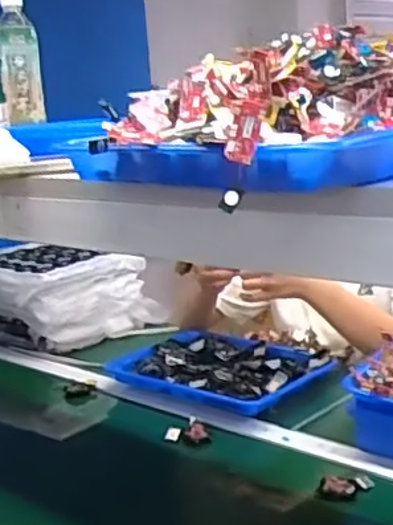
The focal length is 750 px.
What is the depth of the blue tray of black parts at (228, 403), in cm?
127.1
